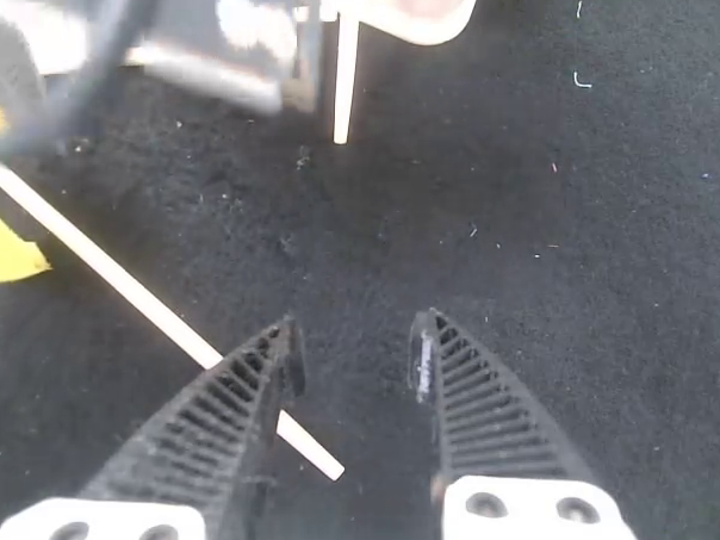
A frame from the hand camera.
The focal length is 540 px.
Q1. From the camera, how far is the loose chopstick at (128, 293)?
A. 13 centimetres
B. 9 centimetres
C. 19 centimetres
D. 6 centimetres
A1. B

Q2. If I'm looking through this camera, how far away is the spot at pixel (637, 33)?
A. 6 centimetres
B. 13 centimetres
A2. B

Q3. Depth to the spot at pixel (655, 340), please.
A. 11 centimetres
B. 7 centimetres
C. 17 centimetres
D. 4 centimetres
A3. A

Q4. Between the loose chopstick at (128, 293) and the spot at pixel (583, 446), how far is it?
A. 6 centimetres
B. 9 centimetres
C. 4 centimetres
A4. B

